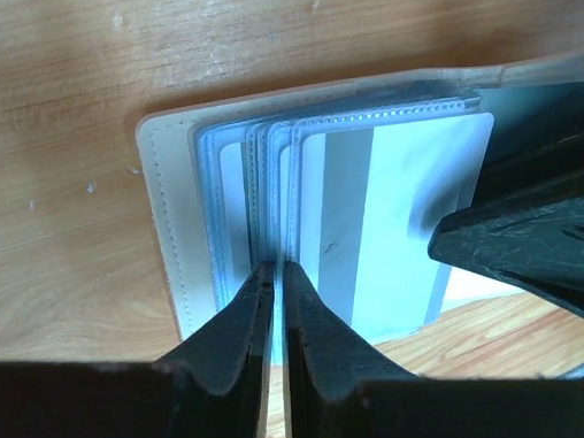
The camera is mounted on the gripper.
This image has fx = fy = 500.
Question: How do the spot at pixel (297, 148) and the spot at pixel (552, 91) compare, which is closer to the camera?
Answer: spot at pixel (297, 148)

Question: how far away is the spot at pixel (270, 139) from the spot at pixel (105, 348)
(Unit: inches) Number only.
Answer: 3.3

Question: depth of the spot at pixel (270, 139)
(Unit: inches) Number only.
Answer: 4.9

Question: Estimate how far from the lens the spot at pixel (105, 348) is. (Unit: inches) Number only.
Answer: 6.0

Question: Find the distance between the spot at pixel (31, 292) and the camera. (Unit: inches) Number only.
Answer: 5.2

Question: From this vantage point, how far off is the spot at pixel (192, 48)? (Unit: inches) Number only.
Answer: 4.7

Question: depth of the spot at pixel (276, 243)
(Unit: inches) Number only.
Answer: 5.6

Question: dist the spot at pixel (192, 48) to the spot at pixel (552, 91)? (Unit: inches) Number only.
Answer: 4.2

